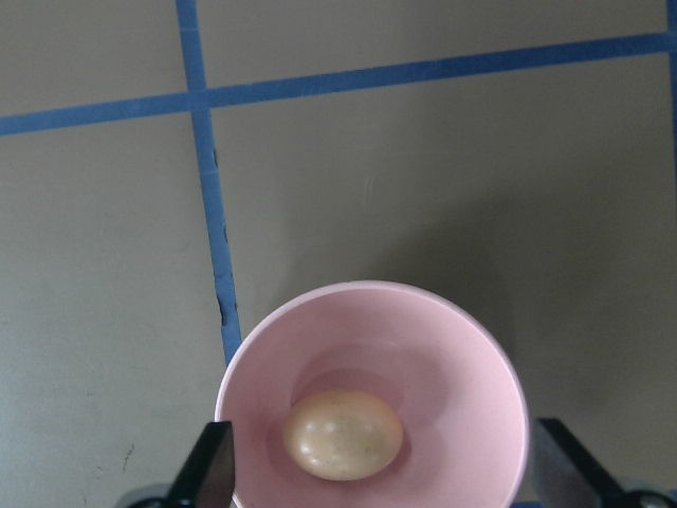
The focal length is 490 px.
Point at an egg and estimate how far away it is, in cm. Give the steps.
Pixel: (342, 433)
Edges: (284, 434), (402, 434)
Size in the image = 402 − 284 = 118 px
Physical size ≈ 5.8 cm
Distance = focal length × physical size ÷ size in the image = 490 × 5.8 ÷ 118 = 24.1 cm
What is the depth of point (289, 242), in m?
0.256
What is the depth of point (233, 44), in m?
0.247
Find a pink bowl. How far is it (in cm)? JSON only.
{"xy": [386, 339], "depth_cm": 25.2}
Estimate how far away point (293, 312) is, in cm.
20.9
